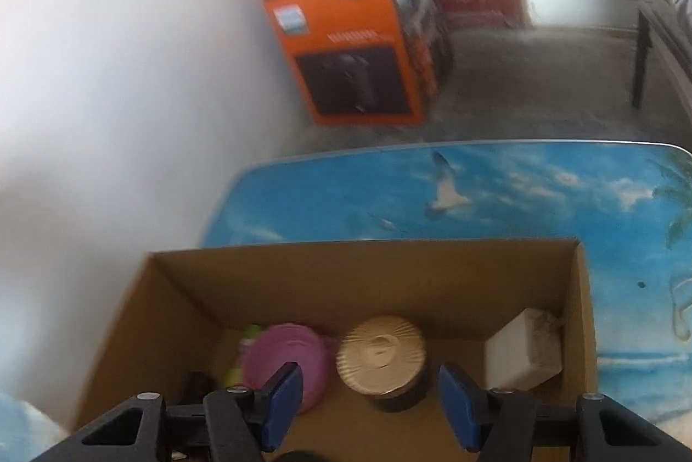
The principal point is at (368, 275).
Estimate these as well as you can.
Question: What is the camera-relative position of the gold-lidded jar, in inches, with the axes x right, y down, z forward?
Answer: 0.2, 2.1, 10.4

